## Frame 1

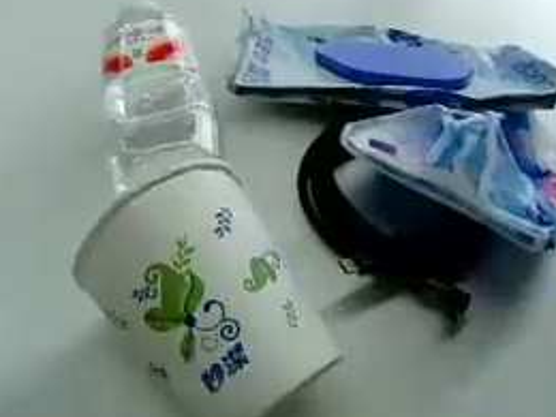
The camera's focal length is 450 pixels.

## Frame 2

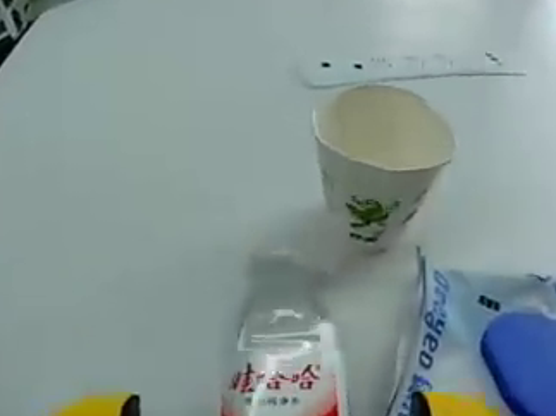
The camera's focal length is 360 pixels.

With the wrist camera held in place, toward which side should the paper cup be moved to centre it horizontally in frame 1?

Right.

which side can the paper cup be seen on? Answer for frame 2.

Right.

